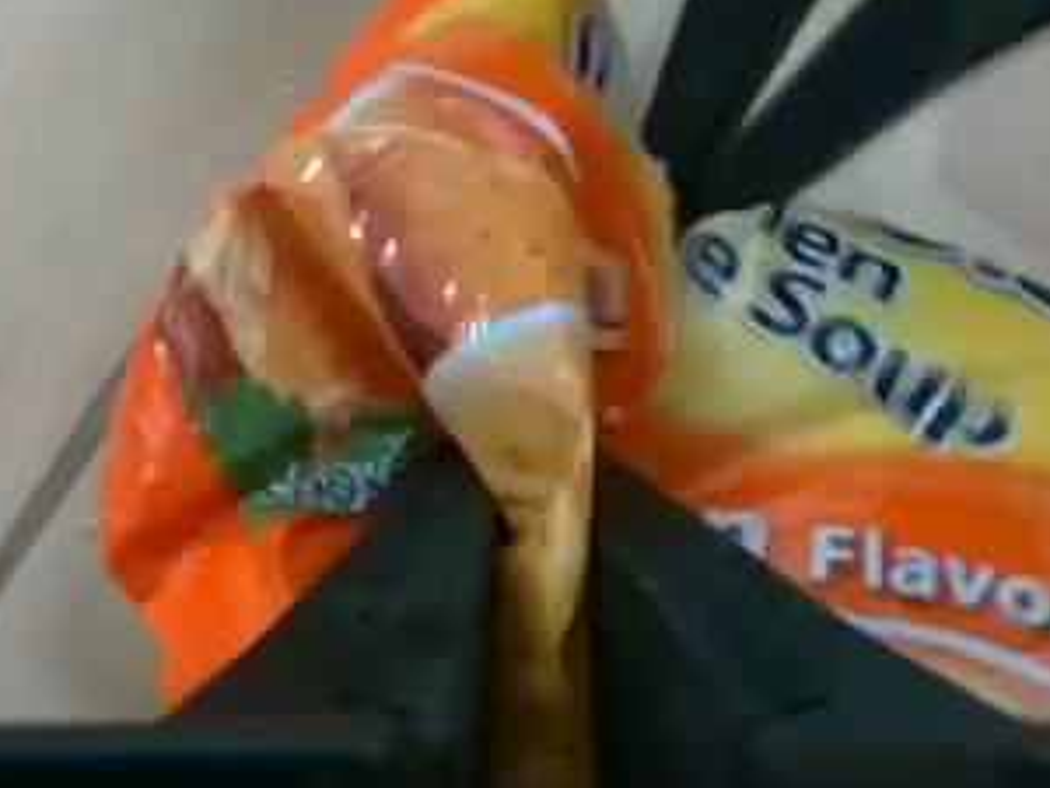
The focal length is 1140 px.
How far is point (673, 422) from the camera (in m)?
0.108
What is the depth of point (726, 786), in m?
0.060
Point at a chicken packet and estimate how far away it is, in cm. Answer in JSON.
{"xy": [411, 302], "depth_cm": 9.1}
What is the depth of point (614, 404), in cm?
10.5
